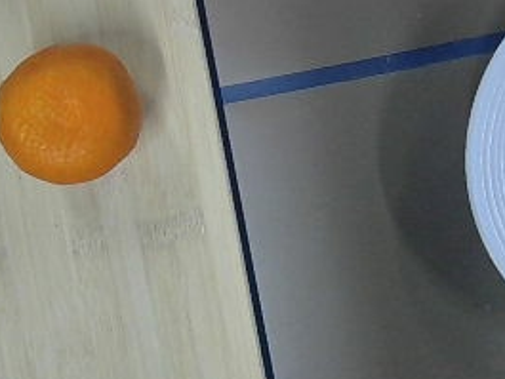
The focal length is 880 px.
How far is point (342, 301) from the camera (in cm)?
50.9
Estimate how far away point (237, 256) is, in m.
0.498
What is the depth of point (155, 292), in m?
0.502
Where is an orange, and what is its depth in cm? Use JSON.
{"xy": [69, 115], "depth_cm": 42.2}
